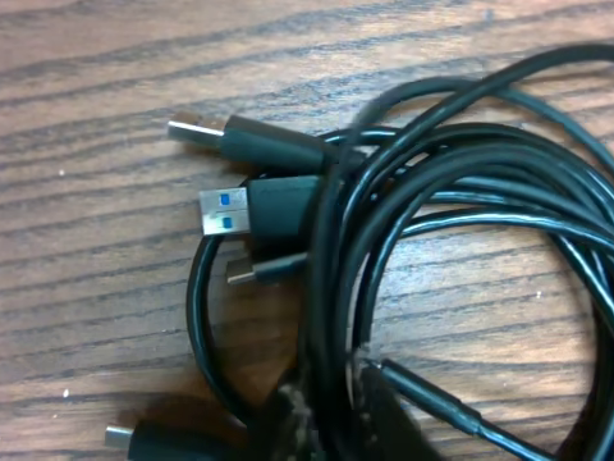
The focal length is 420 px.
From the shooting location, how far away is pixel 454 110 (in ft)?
0.365

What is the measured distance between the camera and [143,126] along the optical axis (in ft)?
0.390

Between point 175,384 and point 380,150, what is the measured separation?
0.083 metres

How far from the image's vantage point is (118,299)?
0.379 ft

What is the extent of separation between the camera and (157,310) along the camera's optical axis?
0.116 metres

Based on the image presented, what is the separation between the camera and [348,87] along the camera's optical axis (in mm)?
122

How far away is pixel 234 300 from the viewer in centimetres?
11.7

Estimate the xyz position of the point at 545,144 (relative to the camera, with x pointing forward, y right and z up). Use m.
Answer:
(0.113, 0.068, 0.025)

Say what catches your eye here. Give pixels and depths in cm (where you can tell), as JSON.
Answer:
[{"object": "silvery plug", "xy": [191, 128], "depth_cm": 11.5}, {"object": "cables", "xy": [507, 219]}, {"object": "blue-tipped plug", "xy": [223, 210], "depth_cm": 11.0}]

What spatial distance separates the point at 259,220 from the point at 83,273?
0.164 ft

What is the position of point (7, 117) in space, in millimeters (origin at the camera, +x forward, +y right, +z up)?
(118, -80, 30)

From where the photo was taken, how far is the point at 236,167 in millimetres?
119

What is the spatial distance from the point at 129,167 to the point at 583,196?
12.7 centimetres

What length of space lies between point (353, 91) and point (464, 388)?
0.093 meters

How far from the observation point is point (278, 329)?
11.7 cm
